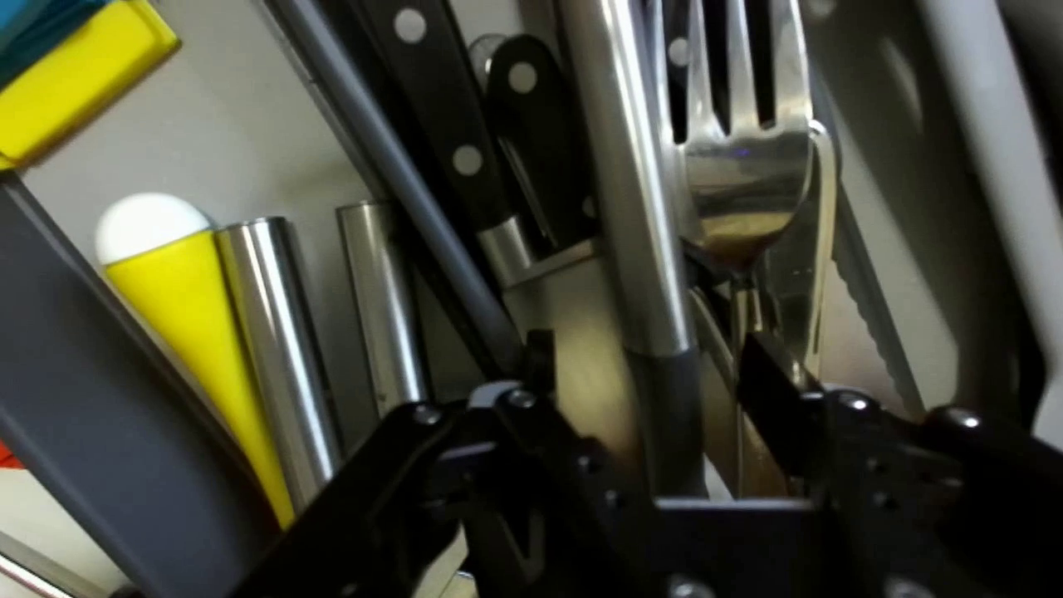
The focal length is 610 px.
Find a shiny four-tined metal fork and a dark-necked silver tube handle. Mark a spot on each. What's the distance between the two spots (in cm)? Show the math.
Shiny four-tined metal fork: pixel (742, 179), depth: about 15.5 cm
Dark-necked silver tube handle: pixel (631, 192), depth: about 14.7 cm
Difference in the image plane: about 3.0 cm
Depth difference = 15.5 - 14.7 = 0.8 cm
Straight-line distance = sqrt(difference in the image plane^2 + depth difference^2) = sqrt(3.0^2 + 0.8^2) = 3.1 cm
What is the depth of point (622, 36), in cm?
14.0
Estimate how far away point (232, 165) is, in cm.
17.9
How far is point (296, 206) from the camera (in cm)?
18.2
